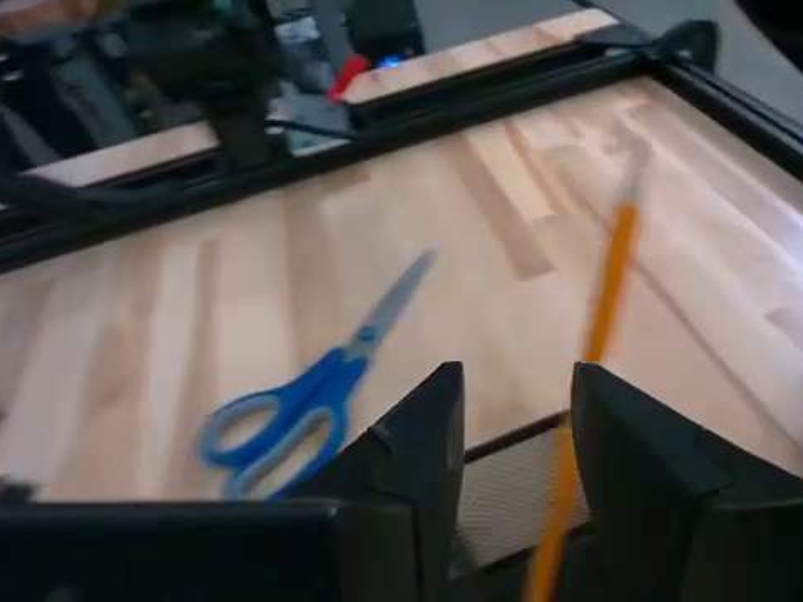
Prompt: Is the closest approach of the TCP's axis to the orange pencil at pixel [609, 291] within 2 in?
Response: no

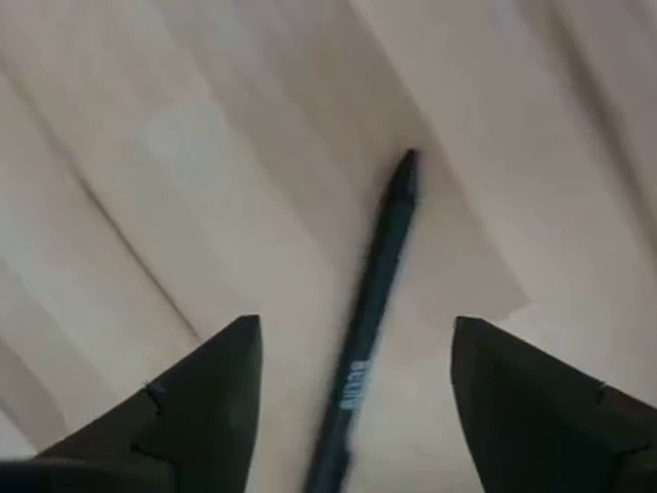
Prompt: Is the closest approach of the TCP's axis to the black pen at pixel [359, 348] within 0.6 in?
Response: no

